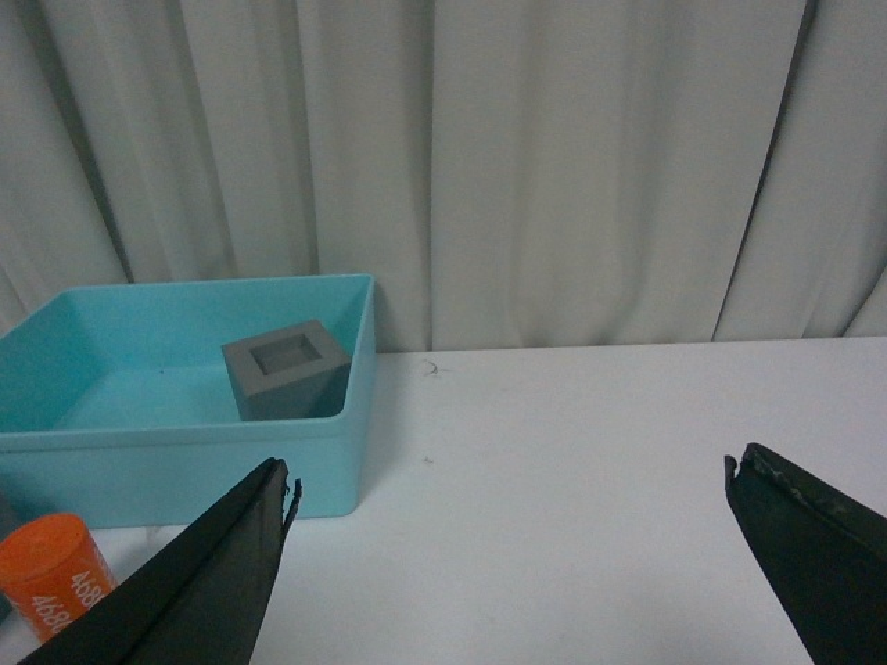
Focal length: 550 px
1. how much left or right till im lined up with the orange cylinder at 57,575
22.1 cm left to line up with the orange cylinder at 57,575.
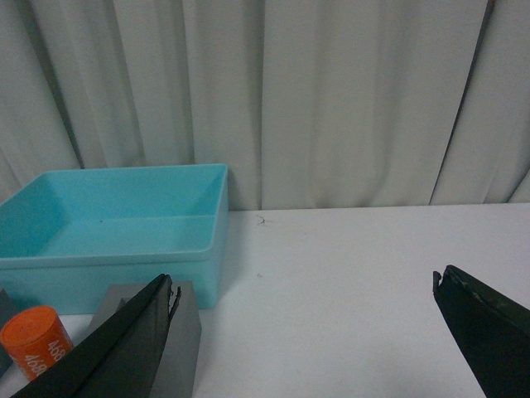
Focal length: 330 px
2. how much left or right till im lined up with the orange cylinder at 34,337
22.0 cm left to line up with the orange cylinder at 34,337.
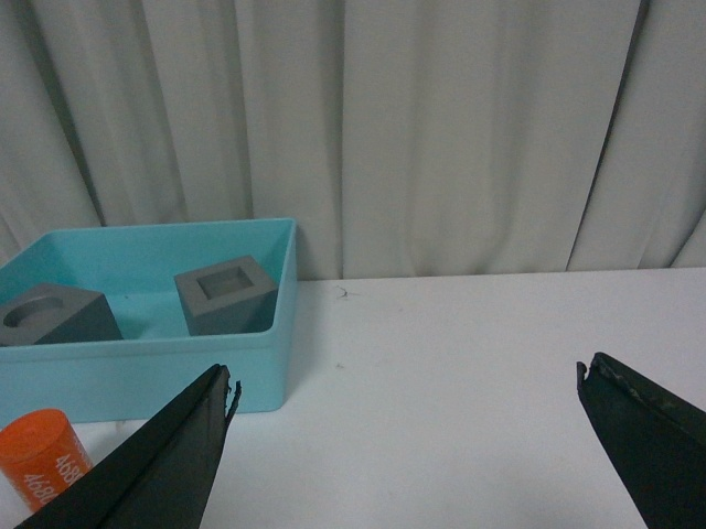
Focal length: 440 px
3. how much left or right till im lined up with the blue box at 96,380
23.8 cm left to line up with the blue box at 96,380.
